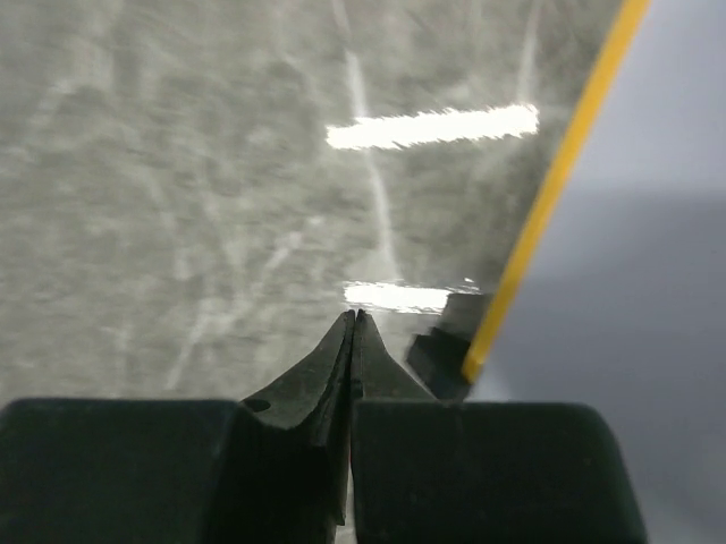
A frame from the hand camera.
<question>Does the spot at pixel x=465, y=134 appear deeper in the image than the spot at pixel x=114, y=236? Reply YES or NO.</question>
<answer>NO.</answer>
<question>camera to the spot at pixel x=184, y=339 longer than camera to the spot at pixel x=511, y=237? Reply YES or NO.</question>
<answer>YES.</answer>
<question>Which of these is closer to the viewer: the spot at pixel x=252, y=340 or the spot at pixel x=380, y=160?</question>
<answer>The spot at pixel x=380, y=160.</answer>
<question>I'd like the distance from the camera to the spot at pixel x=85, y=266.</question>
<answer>0.279 meters.</answer>
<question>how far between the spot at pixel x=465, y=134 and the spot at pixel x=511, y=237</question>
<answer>0.040 meters.</answer>
